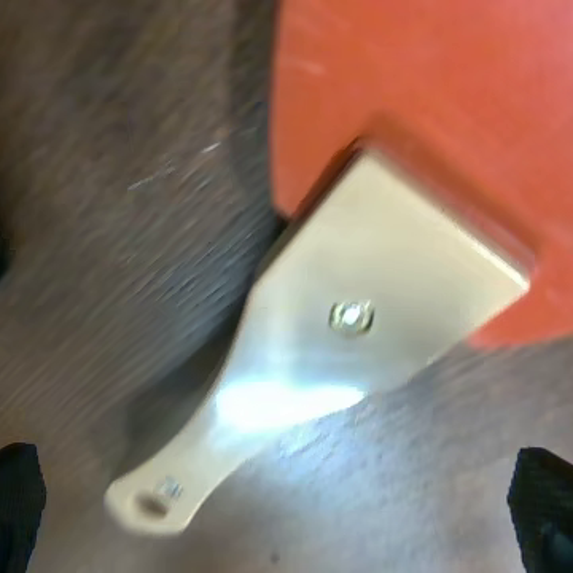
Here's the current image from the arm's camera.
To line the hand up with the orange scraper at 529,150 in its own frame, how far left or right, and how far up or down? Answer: Right: 40 mm and up: 57 mm.
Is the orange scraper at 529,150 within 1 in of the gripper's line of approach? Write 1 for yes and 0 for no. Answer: 0
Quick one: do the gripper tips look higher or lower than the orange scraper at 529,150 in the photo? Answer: Lower.
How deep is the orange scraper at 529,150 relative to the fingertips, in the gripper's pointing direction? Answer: 10 mm.
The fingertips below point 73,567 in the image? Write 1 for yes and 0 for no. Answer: 0.
